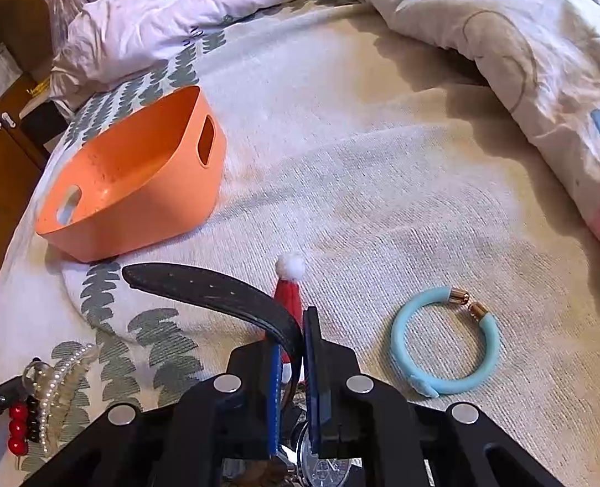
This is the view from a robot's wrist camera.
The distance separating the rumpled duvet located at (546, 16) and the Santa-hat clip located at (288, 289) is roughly 306 millimetres.
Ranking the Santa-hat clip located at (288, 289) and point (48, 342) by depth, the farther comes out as point (48, 342).
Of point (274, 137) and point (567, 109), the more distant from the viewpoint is point (274, 137).
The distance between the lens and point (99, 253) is 284 millimetres.
